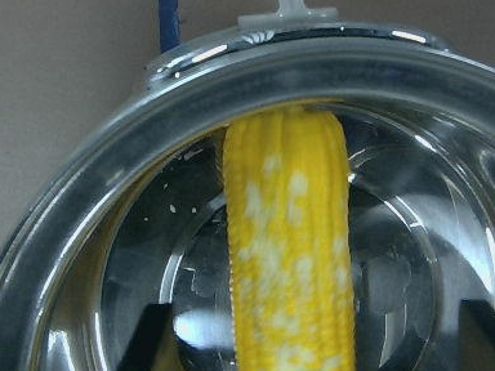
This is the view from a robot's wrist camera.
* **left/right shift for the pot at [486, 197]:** right: 80 millimetres
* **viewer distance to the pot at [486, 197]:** 253 millimetres
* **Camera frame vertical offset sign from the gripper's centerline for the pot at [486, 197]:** up
